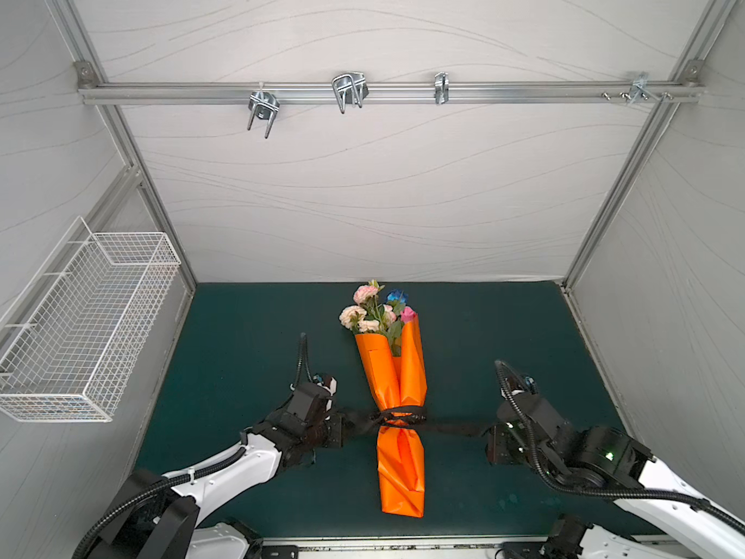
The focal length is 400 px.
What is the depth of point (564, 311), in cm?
119.9
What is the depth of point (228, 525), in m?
0.66
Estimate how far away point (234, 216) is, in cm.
106.2
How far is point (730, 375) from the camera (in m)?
0.73
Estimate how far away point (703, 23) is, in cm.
75.2
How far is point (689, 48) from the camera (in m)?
0.78
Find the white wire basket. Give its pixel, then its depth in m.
(69, 347), 0.696 m
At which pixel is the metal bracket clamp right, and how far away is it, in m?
(639, 87), 0.783 m
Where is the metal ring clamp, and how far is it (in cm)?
(441, 94), 79.8 cm
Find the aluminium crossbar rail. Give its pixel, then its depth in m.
(91, 93), 0.787 m
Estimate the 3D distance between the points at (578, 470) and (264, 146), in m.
0.90
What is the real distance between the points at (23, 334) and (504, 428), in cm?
74.1
